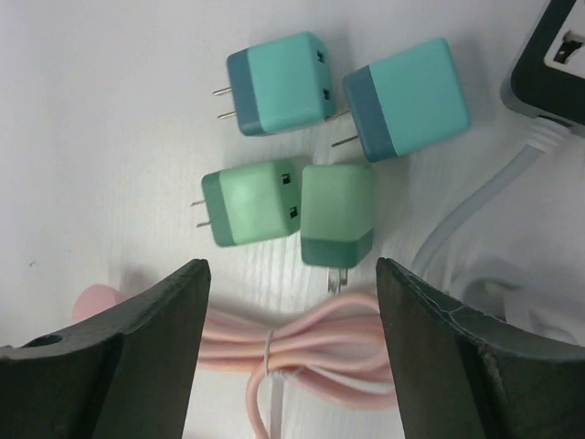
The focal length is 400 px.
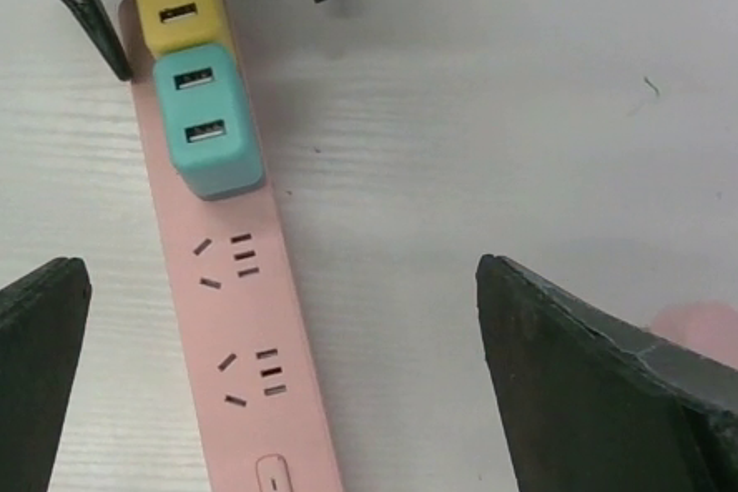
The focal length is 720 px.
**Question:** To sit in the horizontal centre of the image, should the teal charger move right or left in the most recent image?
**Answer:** Right.

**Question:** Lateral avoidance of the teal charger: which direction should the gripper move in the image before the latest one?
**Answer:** Left.

